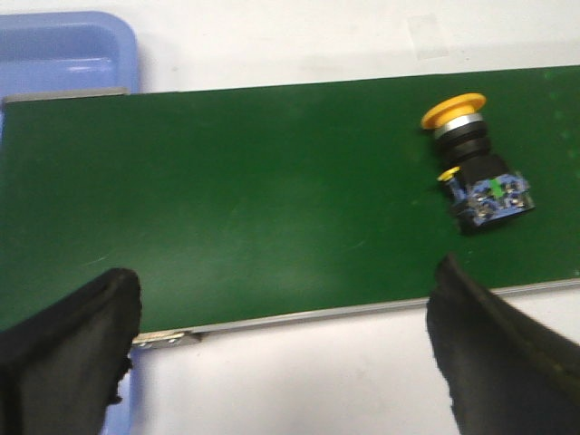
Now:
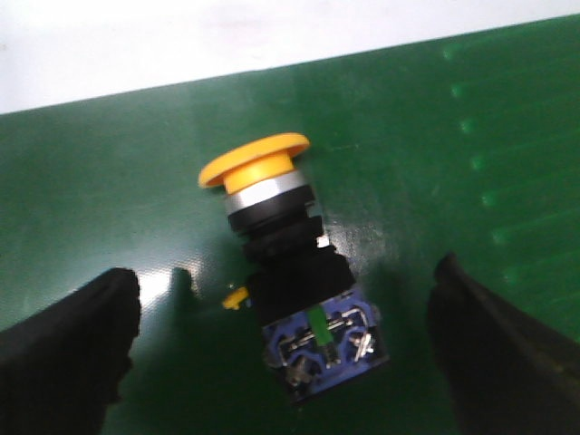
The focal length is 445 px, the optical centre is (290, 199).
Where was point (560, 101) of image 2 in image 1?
[521, 111]
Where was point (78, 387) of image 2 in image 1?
on the gripper
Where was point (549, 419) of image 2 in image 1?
on the gripper
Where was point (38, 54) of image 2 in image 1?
[199, 76]
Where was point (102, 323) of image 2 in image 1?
on the gripper
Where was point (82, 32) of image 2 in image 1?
[227, 66]
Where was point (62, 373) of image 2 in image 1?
on the gripper
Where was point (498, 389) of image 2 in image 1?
on the gripper
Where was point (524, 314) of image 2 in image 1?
on the gripper
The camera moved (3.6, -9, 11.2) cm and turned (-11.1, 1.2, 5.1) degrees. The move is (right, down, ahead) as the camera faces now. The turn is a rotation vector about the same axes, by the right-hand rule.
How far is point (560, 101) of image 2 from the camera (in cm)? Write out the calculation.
In image 1: (521, 111)
Lens distortion: small
Corrected for the turn = (521, 111) rotated by (11.1, -1.2, -5.1) degrees = (511, -3)
Disparity in y = -3 - 101 = -104 px
Pixels from centre = -3 - 199 = -202 px
Depth = (focal length * move down - pixels from centre * move ahead) / disparity = (445 * (-9) - (-202) * 11.2) / (-104) = (-4005 - (-2262.4)) / (-104) = -1742.6 / (-104) = 16.8 cm
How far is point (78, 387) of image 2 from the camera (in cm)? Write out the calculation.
In image 1: it moves with the camera, so can't triangulate
Depth by eye ~ 8.5 cm
